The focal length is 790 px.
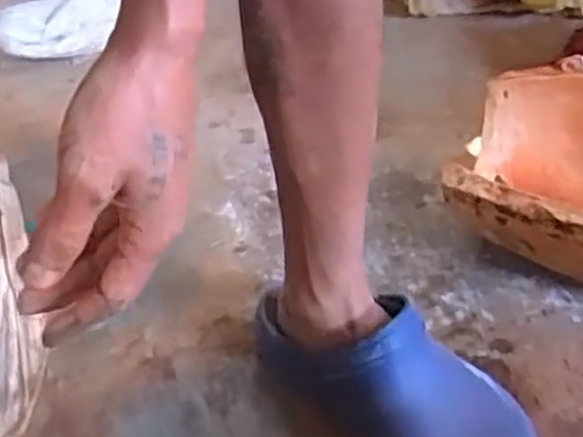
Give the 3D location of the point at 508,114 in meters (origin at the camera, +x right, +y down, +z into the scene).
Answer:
(0.229, -0.114, 0.850)

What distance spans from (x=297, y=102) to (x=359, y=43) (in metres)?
0.057

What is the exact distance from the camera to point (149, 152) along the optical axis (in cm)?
34.6

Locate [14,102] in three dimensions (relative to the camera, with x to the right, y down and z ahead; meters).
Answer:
(-0.435, -0.184, 1.196)

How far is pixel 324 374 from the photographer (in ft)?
2.062

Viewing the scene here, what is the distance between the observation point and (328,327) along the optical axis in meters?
0.623

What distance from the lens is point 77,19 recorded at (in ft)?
4.145

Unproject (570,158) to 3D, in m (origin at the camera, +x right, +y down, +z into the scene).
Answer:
(0.290, -0.067, 0.846)

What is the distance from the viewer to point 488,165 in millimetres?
847

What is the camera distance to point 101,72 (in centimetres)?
34.0

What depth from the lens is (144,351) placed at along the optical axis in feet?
2.437

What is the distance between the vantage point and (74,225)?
348 millimetres

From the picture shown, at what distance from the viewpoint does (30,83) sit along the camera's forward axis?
1.211 m
